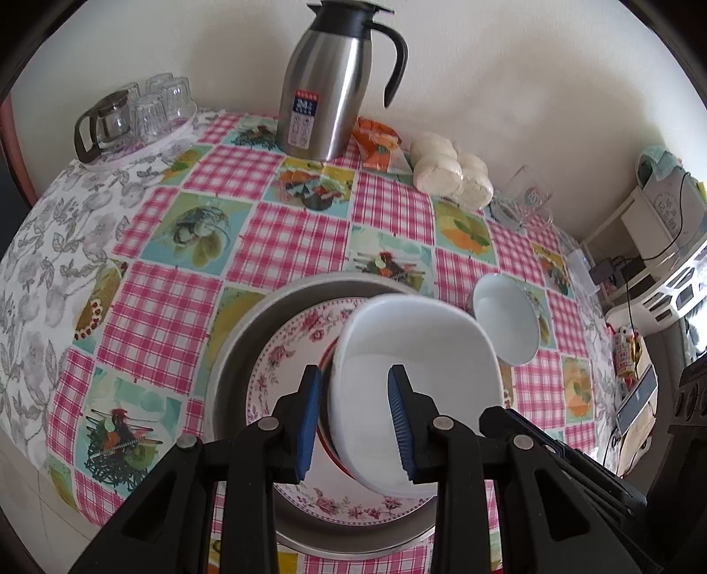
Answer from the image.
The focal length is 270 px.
Question: Need the farther of pixel 483,422 and pixel 319,339 from the camera.
a: pixel 319,339 b: pixel 483,422
Answer: a: pixel 319,339

Question: How far into the scene is pixel 368,342, counting from the camera?
a: 44.4cm b: 25.8cm c: 76.5cm d: 15.0cm
Answer: d: 15.0cm

Question: 10cm: is pixel 276,464 farther than that from the camera?
a: No b: Yes
Answer: a: No

Question: What's the distance from my viewpoint to pixel 207,356?
a: 14.1cm b: 22.4cm
Answer: b: 22.4cm

Question: Straight-line distance, pixel 368,342 to pixel 319,339?
a: 16.5cm b: 7.9cm
Answer: b: 7.9cm

